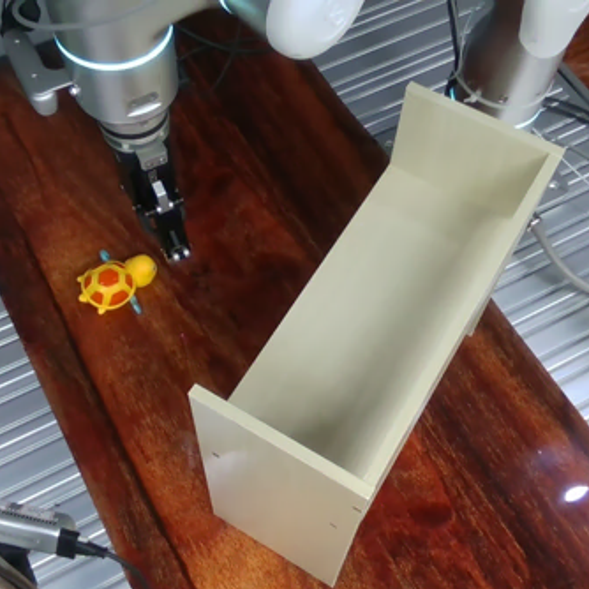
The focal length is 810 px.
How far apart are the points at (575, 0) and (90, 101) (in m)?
0.54
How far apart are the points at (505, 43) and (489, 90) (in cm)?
7.5
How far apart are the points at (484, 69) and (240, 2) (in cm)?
46.7
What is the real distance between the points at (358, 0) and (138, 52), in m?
0.18
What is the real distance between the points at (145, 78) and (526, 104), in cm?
54.9
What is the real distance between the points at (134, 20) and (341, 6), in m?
0.16
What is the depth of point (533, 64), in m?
0.97
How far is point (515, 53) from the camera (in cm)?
96.2
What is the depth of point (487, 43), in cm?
98.1
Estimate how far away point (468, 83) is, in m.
1.04
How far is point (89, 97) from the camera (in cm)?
71.8
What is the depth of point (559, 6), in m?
0.88
